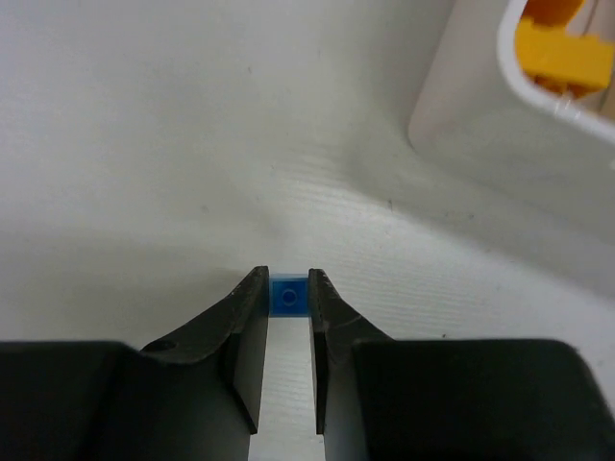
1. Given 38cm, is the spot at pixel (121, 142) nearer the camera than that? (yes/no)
yes
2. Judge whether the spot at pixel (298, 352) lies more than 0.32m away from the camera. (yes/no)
no
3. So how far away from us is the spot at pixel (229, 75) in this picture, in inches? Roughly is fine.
7in
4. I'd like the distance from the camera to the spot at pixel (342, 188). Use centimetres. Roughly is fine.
18cm
